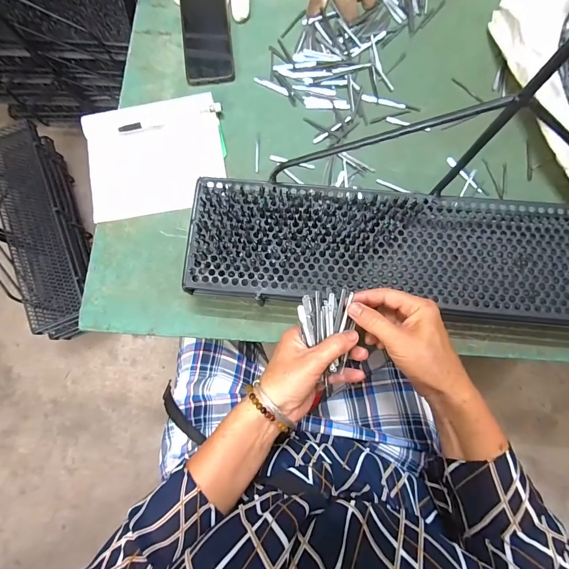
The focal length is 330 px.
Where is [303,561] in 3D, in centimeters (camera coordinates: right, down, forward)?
(1.4, 19.9, 23.8)

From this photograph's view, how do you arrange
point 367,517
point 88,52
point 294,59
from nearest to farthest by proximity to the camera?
point 367,517 < point 294,59 < point 88,52

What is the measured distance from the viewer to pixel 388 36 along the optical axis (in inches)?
20.65

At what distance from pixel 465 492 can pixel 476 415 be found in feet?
0.283

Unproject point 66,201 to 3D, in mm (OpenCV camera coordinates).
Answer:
(-666, -254, 1005)

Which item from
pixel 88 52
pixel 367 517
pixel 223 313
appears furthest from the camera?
pixel 88 52

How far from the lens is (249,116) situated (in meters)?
0.507

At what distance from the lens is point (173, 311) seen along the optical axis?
0.448 metres

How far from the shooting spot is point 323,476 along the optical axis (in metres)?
0.355

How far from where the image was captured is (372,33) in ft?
1.724

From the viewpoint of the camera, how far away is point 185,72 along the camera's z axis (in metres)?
0.519

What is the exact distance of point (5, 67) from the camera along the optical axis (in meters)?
0.982

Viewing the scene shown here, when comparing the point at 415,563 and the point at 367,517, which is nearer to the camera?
the point at 415,563

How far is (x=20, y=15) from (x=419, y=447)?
133.6 centimetres

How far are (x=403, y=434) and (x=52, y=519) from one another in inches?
45.38

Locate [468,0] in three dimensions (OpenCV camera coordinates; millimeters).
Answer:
(312, -482, 539)

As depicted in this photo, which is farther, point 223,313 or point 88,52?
point 88,52

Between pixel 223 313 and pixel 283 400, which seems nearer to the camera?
pixel 283 400

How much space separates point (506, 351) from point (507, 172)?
266mm

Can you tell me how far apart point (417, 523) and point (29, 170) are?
1238 mm

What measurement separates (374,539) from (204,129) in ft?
1.747

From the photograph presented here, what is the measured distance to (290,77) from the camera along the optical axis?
1.688 ft

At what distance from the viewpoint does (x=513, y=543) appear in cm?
27.7
